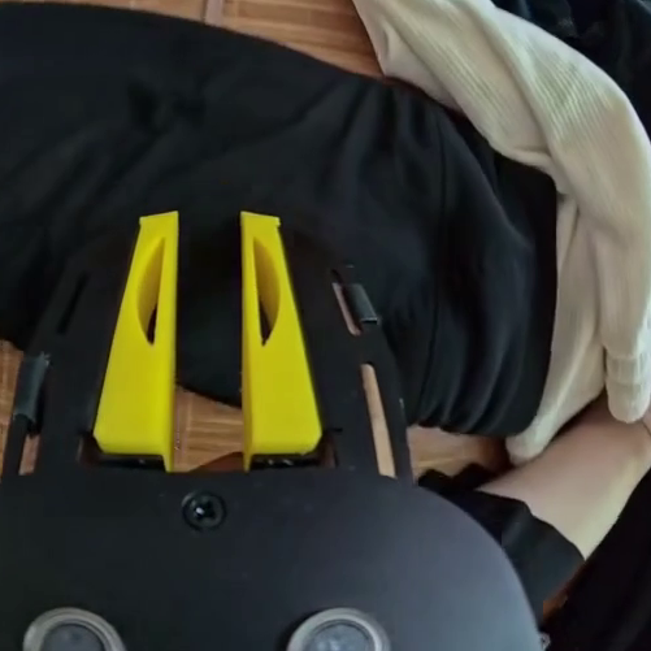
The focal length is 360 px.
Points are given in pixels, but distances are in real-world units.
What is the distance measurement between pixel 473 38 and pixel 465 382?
0.833 feet

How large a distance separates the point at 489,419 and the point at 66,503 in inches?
10.99

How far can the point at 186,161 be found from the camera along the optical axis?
0.199 meters

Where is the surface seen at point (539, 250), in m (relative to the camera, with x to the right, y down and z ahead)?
(0.175, -0.049, 0.271)

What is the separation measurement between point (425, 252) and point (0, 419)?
0.341 meters

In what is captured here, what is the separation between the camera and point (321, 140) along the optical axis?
0.221m

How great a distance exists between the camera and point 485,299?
23.5 cm

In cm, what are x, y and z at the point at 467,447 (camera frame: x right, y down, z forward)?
(12.8, 10.9, 31.5)

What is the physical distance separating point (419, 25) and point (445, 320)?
230 mm

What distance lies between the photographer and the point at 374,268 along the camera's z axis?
22.6 centimetres

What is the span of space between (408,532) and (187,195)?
20.4 centimetres

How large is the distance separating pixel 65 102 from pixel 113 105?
0.135 ft

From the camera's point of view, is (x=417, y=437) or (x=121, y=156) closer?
(x=121, y=156)

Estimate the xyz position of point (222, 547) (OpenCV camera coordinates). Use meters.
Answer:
(-0.012, 0.033, 0.048)

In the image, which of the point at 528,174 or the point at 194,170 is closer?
the point at 194,170

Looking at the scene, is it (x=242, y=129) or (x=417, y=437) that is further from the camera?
(x=417, y=437)

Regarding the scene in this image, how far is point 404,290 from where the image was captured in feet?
0.760

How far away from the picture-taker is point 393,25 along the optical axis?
23.9cm

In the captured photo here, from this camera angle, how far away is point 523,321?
26.0 centimetres

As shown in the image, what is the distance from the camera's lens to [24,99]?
167 mm

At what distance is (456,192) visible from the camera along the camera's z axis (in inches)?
9.11
